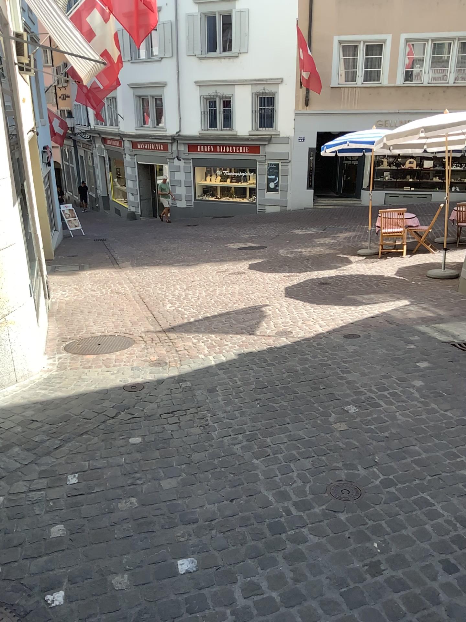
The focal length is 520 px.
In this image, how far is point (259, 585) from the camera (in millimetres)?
2102

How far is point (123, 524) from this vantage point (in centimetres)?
252

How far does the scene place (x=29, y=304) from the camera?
4.35m

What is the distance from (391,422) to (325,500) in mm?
965

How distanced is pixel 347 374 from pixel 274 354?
762 millimetres

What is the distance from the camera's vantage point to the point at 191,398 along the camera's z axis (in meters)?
3.91

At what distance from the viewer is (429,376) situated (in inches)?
160

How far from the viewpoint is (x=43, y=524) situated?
2.55 metres

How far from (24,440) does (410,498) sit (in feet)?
7.70

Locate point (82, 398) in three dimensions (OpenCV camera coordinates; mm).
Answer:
(-1150, 677, 3926)

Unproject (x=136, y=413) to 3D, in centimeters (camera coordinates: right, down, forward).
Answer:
(-70, 74, 369)

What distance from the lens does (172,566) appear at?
7.34 ft

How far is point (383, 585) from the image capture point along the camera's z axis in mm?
2055

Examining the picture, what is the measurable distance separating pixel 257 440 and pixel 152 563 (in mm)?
1146

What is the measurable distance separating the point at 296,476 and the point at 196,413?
41.2 inches

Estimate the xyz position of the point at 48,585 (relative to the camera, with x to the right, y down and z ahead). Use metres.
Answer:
(-0.78, 1.16, 2.17)

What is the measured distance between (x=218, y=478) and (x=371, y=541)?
0.90m

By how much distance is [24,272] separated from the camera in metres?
4.26

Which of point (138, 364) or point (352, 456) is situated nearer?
point (352, 456)
